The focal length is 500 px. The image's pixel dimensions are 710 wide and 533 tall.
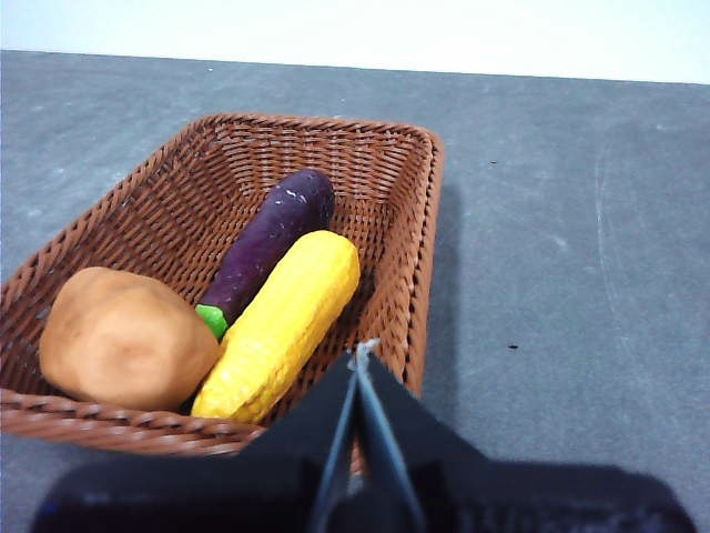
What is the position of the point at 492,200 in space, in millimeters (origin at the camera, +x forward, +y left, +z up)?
(420, -108, 54)

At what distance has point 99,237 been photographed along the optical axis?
0.27m

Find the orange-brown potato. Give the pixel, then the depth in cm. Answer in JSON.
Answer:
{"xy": [125, 339], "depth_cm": 18.7}

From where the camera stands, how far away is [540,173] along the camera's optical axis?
45.9 cm

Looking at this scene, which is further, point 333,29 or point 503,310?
point 333,29

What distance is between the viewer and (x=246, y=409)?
20.2 centimetres

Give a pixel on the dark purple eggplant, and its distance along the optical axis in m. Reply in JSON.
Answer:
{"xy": [267, 238], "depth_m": 0.289}

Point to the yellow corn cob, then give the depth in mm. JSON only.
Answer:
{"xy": [283, 322], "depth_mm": 229}

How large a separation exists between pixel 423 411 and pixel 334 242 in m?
0.18

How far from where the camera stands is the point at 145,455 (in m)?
0.18

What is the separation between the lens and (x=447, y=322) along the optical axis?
0.30m

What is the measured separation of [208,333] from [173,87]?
1.724 ft

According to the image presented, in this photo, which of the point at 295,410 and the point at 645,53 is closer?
the point at 295,410

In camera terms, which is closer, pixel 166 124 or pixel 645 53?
pixel 166 124

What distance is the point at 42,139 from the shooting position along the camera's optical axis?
1.652ft

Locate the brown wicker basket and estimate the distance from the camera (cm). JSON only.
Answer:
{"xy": [411, 233], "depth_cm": 26.9}

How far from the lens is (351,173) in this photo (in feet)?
1.28

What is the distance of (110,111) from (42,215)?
0.22m

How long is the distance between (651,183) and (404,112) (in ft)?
0.88

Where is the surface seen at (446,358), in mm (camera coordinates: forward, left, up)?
(282, -47, -53)

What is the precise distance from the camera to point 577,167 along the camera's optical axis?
469 mm
